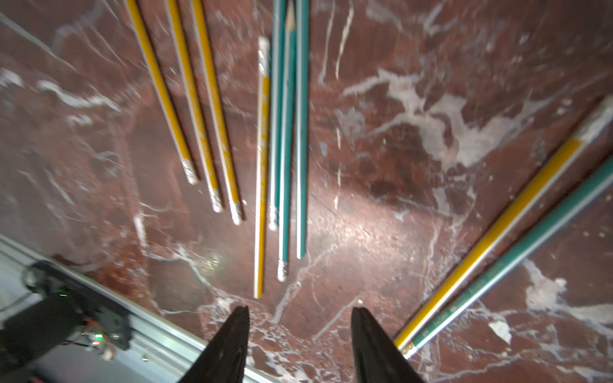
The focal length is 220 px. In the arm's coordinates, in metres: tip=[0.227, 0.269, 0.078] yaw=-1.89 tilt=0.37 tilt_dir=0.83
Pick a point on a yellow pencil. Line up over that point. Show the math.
Yellow pencil: pixel (154, 63)
Where the gripper would land: (333, 236)
Error right in the picture ≈ -0.142 m
Error up in the picture ≈ 0.114 m
Picture right, in the arm's axes = (cos(yaw), sin(yaw)) = (cos(-1.89), sin(-1.89)) = (-0.314, -0.949)
Picture up, in the arm's axes = (-sin(yaw), cos(yaw)) = (0.949, -0.314)
Move = error right · picture right + error up · picture up = -0.142 · (-0.314, -0.949) + 0.114 · (0.949, -0.314) = (0.153, 0.099) m
New position = tip + move = (0.227, 0.269) + (0.153, 0.099) = (0.380, 0.368) m
Distance to move = √(0.153² + 0.099²) = 0.182 m
Already lined up (within 0.02 m)? 0.182 ≥ 0.02, so no
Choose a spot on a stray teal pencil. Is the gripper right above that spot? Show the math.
Stray teal pencil: pixel (422, 338)
Where the gripper would land: (333, 236)
Error right in the picture ≈ 0.068 m
Error up in the picture ≈ -0.061 m
Picture right, in the arm's axes = (cos(yaw), sin(yaw)) = (cos(-1.89), sin(-1.89)) = (-0.314, -0.949)
Picture up, in the arm's axes = (-sin(yaw), cos(yaw)) = (0.949, -0.314)
Move = error right · picture right + error up · picture up = 0.068 · (-0.314, -0.949) + (-0.061) · (0.949, -0.314) = (-0.079, -0.045) m
New position = tip + move = (0.227, 0.269) + (-0.079, -0.045) = (0.148, 0.224) m
Distance to move = √((-0.079)² + (-0.045)²) = 0.091 m
Lined up (within 0.02 m)? 0.091 ≥ 0.02, so no
